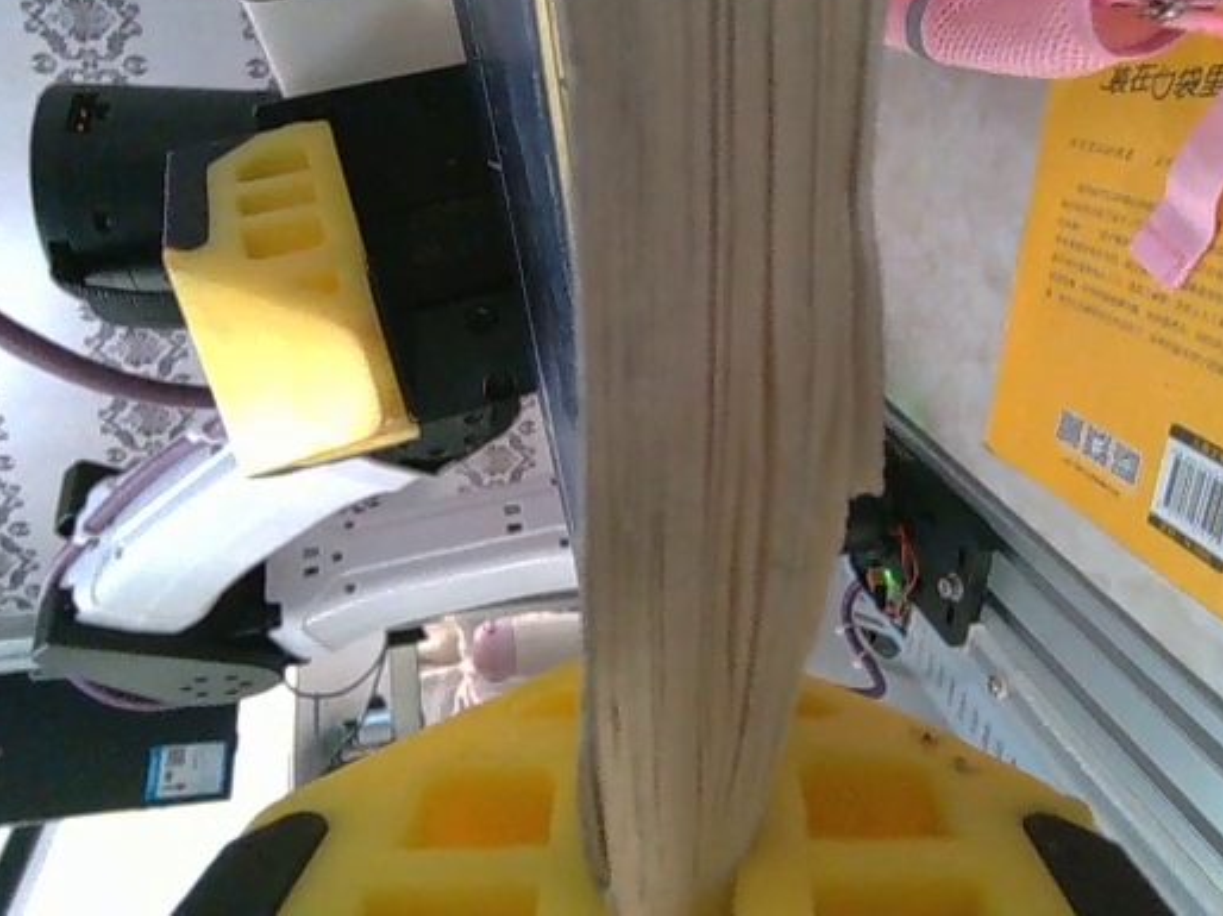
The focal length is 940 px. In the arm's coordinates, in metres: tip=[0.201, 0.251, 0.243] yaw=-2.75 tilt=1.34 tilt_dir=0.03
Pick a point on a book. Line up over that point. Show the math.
Book: pixel (1188, 415)
Going straight down, the gripper lands: right of the picture
Offset right in the picture: about -0.167 m
Offset up in the picture: about -0.006 m
Picture right, in the arm's axes = (cos(yaw), sin(yaw)) = (cos(-2.75), sin(-2.75)) = (-0.924, -0.382)
Picture up, in the arm's axes = (-sin(yaw), cos(yaw)) = (0.382, -0.924)
Move = offset right * picture right + offset up * picture up = -0.167 * (-0.924, -0.382) + (-0.006) * (0.382, -0.924) = (0.152, 0.069) m
New position = tip + move = (0.201, 0.251) + (0.152, 0.069) = (0.353, 0.320) m
Length of the move = sqrt(0.152^2 + 0.069^2) = 0.167 m
Lined up to begin with (within 0.02 m)? 0.167 >= 0.02, so no
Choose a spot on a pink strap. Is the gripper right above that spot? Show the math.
Pink strap: pixel (1178, 231)
Going straight down, the gripper lands: right of the picture
Offset right in the picture: about -0.169 m
Offset up in the picture: about 0.055 m
Picture right, in the arm's axes = (cos(yaw), sin(yaw)) = (cos(-2.75), sin(-2.75)) = (-0.924, -0.382)
Picture up, in the arm's axes = (-sin(yaw), cos(yaw)) = (0.382, -0.924)
Move = offset right * picture right + offset up * picture up = -0.169 * (-0.924, -0.382) + 0.055 * (0.382, -0.924) = (0.177, 0.014) m
New position = tip + move = (0.201, 0.251) + (0.177, 0.014) = (0.378, 0.265) m
Length of the move = sqrt(0.177^2 + 0.014^2) = 0.178 m
Lined up (within 0.02 m)? 0.178 >= 0.02, so no
